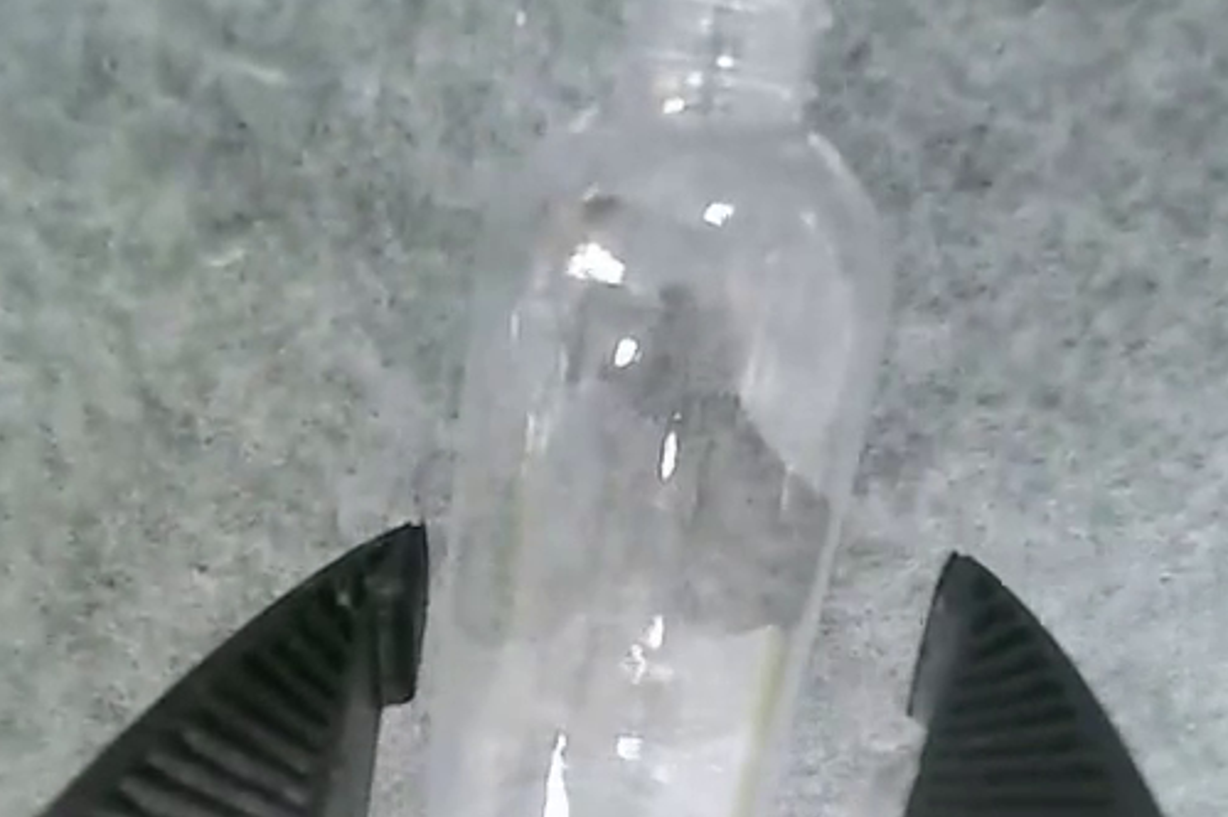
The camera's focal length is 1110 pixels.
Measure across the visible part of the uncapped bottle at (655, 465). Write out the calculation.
Actual span ≈ 5.3 cm
Endpoints: (457, 439), (850, 491)
Apparent span = √((850 - 457)² + (491 - 439)²) = 396 px
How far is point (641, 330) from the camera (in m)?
0.134
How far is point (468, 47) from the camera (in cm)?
12.5
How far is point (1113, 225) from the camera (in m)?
0.137
